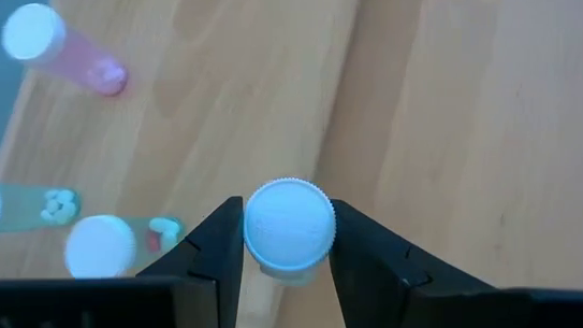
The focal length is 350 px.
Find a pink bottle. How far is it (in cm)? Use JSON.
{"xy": [42, 43], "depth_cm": 15.0}
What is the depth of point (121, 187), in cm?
20.1
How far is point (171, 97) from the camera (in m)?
0.201
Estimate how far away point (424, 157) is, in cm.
21.4
